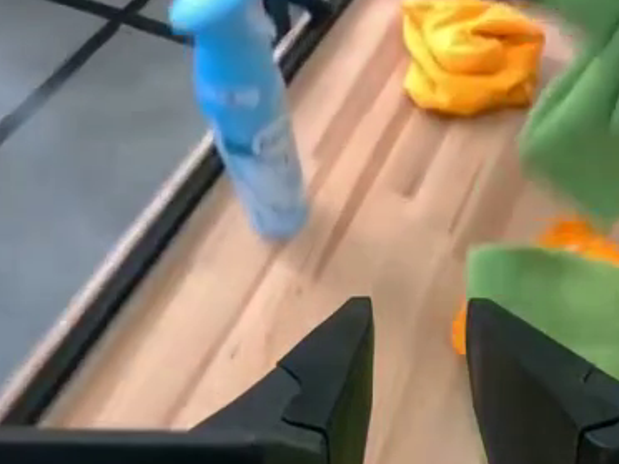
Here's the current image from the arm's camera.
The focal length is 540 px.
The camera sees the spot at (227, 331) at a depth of 462 mm.
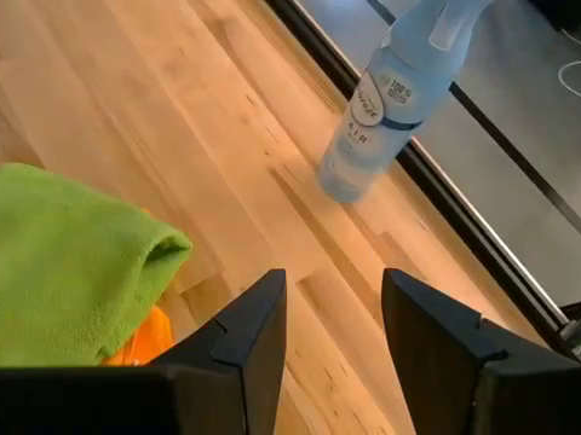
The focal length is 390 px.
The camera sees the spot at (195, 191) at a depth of 376 mm.
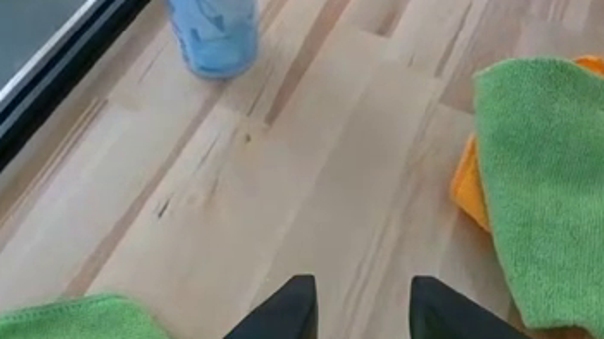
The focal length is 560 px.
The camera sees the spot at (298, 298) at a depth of 91 mm.
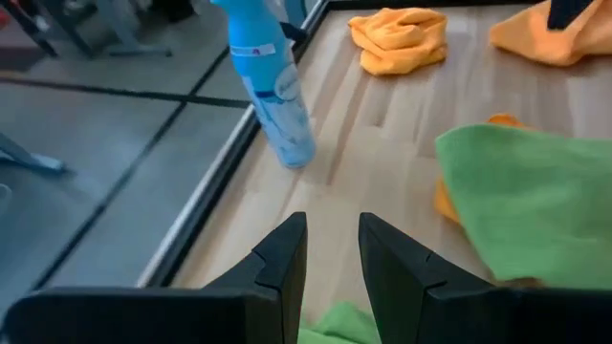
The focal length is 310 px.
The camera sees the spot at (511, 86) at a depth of 433 mm.
